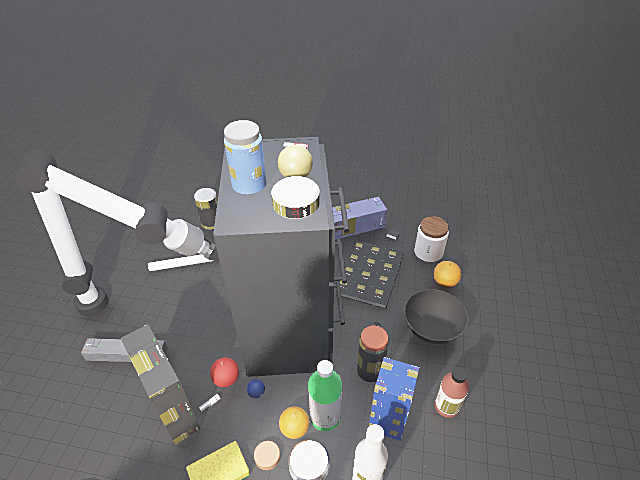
Prompt: How distant is the spot at pixel (299, 56) from the jar @ (371, 352)?
Response: 1811 mm

Prompt: Depth-wise, the jar @ (371, 352) or the ball @ (295, 161): which comes first?
Response: The ball

Prompt: Could you check which is nearer to the camera, the spot at pixel (313, 340) or the box @ (161, 383)?
Response: The box @ (161, 383)

Prompt: Between the box @ (161, 383) and the spot at pixel (392, 199), how far is it?
Response: 984 mm

Prompt: Need the closer of the spot at pixel (392, 199) and the spot at pixel (439, 367) to the camera.
Response: The spot at pixel (439, 367)

Prompt: Depth difference? the spot at pixel (299, 56) vs. the spot at pixel (345, 425).
Response: 1341 mm

Prompt: What distance is the spot at pixel (440, 279) from the camera at?
Response: 1300 mm

Prompt: If I'm looking through this camera, how far away is the spot at pixel (475, 197)?
Response: 1609 mm

